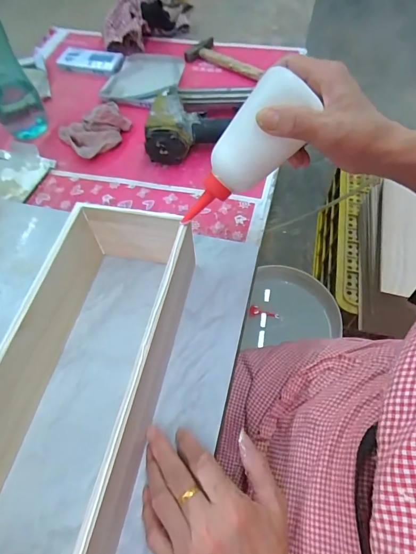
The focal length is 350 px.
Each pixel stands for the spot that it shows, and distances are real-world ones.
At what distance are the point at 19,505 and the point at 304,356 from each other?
331mm

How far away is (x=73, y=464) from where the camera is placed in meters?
0.328

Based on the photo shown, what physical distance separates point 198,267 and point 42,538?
295mm

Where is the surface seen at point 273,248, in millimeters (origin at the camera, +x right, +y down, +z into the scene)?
(239, -104, 1285)

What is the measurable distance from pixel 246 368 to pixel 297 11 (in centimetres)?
84.9

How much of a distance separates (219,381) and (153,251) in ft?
0.549

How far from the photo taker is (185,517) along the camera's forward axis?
0.892ft

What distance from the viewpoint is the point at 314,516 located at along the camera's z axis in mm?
303

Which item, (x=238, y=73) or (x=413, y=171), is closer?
(x=413, y=171)

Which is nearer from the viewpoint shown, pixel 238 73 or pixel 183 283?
pixel 183 283

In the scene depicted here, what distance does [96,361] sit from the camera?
1.235 ft

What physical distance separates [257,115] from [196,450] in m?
0.283

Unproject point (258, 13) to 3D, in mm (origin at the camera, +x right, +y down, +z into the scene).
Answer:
(118, -616, 819)

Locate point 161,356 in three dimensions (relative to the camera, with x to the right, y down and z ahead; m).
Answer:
(-0.047, 0.082, 0.362)

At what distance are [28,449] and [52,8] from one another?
4.218 feet

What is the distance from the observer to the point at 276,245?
1.279 metres

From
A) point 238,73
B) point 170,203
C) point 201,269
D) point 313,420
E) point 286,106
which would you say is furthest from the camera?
point 238,73

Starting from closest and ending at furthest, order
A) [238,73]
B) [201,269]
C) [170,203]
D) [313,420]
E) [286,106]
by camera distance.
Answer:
[286,106] < [313,420] < [201,269] < [170,203] < [238,73]

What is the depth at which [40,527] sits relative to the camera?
0.981 feet

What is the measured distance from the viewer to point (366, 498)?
11.06 inches

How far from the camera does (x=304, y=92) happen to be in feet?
0.935

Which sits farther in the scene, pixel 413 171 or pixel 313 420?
pixel 313 420

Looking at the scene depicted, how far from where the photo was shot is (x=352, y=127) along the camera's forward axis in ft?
0.913
